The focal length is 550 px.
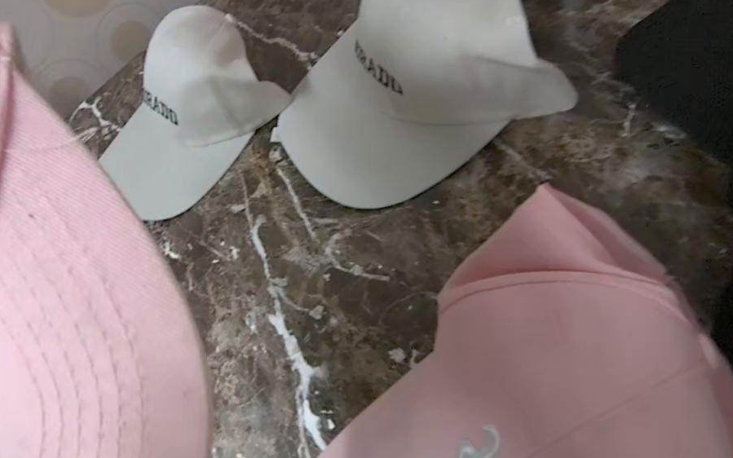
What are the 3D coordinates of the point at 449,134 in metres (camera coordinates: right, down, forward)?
(0.054, -0.064, 0.416)

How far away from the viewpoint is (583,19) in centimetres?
44.3

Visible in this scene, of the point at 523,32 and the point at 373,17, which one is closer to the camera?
the point at 523,32

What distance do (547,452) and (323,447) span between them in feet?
0.509

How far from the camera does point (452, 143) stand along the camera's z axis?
1.357ft

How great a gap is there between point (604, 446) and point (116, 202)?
18.7cm

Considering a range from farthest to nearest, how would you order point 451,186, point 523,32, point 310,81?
point 310,81 > point 451,186 > point 523,32

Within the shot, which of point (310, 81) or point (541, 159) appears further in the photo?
point (310, 81)

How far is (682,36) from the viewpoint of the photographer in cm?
38.1

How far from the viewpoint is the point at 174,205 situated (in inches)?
18.92

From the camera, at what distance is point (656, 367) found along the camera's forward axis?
0.235 meters

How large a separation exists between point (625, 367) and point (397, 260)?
176 mm

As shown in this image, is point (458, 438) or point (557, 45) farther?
point (557, 45)

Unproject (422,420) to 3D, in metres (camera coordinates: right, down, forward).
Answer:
(0.022, 0.083, 0.276)

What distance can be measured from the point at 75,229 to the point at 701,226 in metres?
0.335

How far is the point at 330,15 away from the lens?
0.546m

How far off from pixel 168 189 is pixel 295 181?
132 millimetres

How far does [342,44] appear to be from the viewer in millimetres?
505

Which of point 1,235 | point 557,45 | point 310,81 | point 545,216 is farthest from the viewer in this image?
point 310,81

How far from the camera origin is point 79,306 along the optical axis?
11.0cm

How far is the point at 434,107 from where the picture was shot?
0.399 metres

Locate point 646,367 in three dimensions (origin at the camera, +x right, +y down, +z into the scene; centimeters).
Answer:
(9.7, 4.6, 23.3)

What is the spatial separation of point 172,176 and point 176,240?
68mm
